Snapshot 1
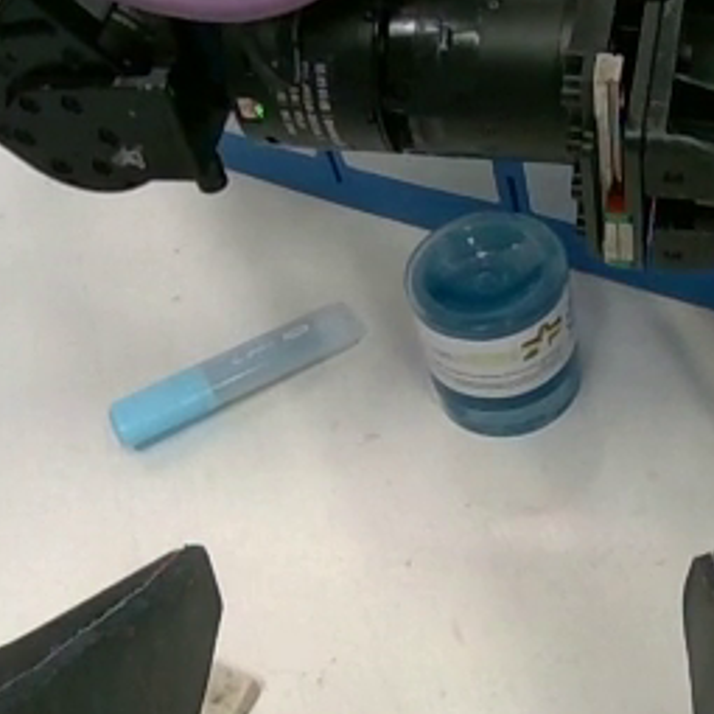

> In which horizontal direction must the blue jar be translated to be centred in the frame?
Left.
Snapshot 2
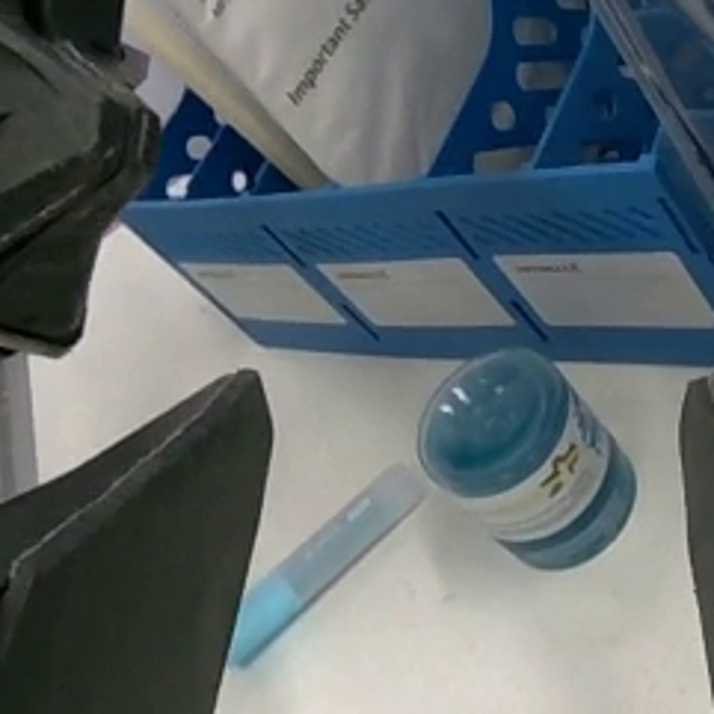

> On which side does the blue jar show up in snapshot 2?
Right.
